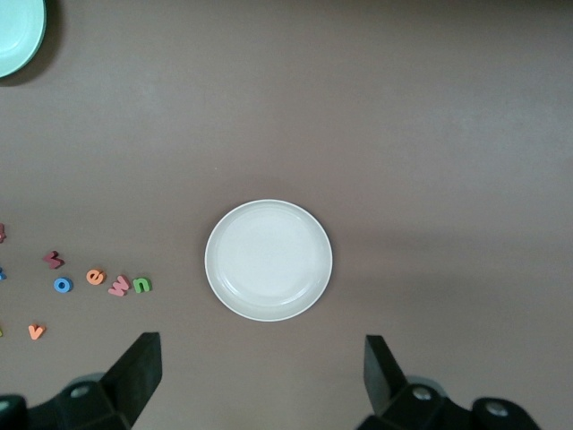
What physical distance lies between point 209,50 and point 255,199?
232mm

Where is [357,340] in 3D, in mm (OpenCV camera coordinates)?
(118, 214, 593)

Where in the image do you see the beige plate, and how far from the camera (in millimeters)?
[269, 260], 563 millimeters

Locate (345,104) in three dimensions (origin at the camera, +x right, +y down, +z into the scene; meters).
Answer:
(0.086, -0.171, 0.527)

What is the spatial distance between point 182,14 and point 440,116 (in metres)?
0.416

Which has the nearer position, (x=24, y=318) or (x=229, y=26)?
(x=229, y=26)

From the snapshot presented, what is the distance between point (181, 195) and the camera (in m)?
0.549

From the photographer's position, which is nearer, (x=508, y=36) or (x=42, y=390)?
(x=508, y=36)

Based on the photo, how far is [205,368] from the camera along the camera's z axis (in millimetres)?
602

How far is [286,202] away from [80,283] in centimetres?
37.0

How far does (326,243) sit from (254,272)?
0.417 ft

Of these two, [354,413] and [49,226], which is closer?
[49,226]

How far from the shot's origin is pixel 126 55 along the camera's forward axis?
1.681 feet

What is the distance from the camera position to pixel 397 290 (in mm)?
578

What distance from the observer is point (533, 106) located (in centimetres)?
53.0

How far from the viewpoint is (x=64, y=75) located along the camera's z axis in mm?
517

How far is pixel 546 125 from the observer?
53.6cm

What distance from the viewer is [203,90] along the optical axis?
0.521 metres
